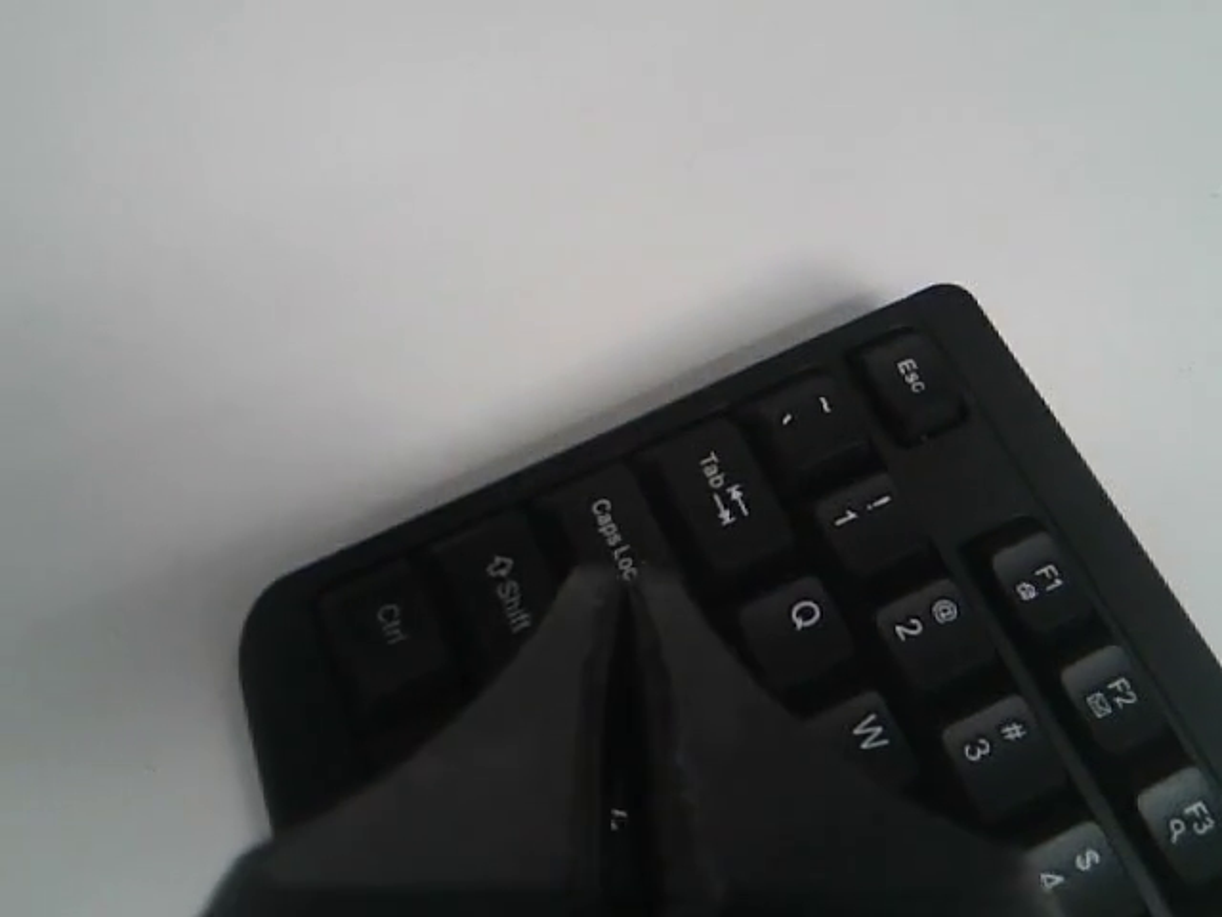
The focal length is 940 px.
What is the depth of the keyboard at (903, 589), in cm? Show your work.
Real size ~ 12.7 cm
Edges: (380, 533), (1189, 621)
Apparent size = sqrt((1189 - 380)**2 + (621 - 533)**2) = 814 px
Depth = focal length * real size / apparent size = 940 * 12.7 / 814 = 14.7 cm
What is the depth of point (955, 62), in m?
0.209
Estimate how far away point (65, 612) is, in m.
0.164
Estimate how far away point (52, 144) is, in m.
0.197
